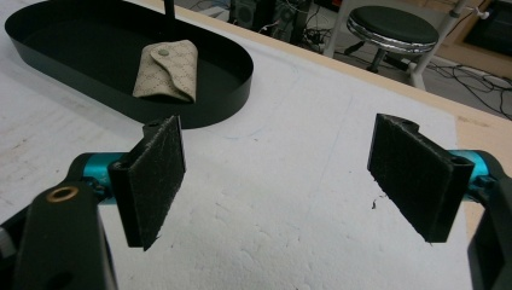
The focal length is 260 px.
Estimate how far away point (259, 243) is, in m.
0.18
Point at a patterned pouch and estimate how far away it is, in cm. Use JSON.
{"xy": [168, 68], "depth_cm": 25.7}
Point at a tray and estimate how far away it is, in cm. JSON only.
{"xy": [80, 39], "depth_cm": 33.5}
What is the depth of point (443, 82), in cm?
174.8
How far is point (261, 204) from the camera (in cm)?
20.2
